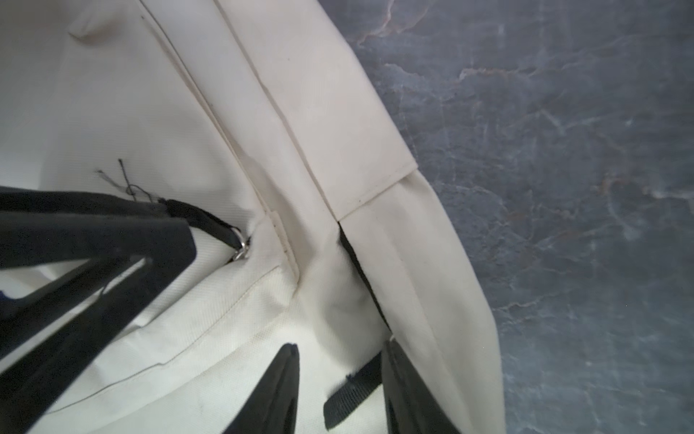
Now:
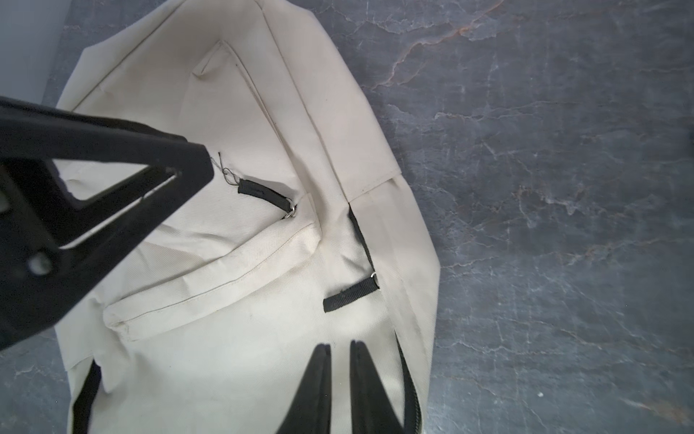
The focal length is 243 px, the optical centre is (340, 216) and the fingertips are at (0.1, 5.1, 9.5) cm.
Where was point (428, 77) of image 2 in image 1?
[444, 17]
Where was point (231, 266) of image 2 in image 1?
[154, 344]
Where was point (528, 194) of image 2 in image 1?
[622, 186]
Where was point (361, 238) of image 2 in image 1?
[363, 278]
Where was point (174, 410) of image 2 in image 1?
out of view
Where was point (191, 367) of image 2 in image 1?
out of view
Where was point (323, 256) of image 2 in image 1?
[305, 307]
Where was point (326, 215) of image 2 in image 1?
[304, 243]
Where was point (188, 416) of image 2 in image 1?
out of view
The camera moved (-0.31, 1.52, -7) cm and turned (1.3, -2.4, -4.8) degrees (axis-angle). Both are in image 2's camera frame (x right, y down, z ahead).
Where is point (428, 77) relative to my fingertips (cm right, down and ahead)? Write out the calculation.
In image 1: (444, 17)
Lens distortion: small
With the camera's turn undone = (444, 17) rotated by (-1.3, 2.4, 4.8) degrees = (471, 32)
Shift in y = 32 - 77 = -45 px
Pixels from centre = 32 - 216 = -184 px
Depth = (focal length * move down - pixels from centre * move ahead) / shift = (243 * 1.52 - (-184) * (-7)) / (-45) = (369.36 - 1288) / (-45) = -918.64 / (-45) = 20.4 cm
Right of the camera ≈ 7.5 cm
Down from the camera ≈ -10.8 cm
Offset = (right, down, depth) - fingertips = (7.5, -10.8, 20.4) - (0.1, 5.1, 9.5) = (7.4, -15.9, 10.9) cm
Would closing now pinch that exact spot? no
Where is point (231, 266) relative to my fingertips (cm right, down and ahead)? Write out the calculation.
In image 1: (154, 344)
Lens distortion: small
With the camera's turn undone = (154, 344) rotated by (-1.3, 2.4, 4.8) degrees = (158, 332)
Shift in x = 158 - 231 = -73 px
Pixels from centre = 158 - 340 = -182 px
Depth = (focal length * move right - pixels from centre * move ahead) / shift = (243 * (-0.31) - (-182) * (-7)) / (-73) = (-75.33 - 1274) / (-73) = -1349.33 / (-73) = 18.5 cm
Right of the camera ≈ -8.3 cm
Down from the camera ≈ 3.6 cm
Offset = (right, down, depth) - fingertips = (-8.3, 3.6, 18.5) - (0.1, 5.1, 9.5) = (-8.4, -1.5, 9.0) cm
Would closing now pinch that exact spot? no
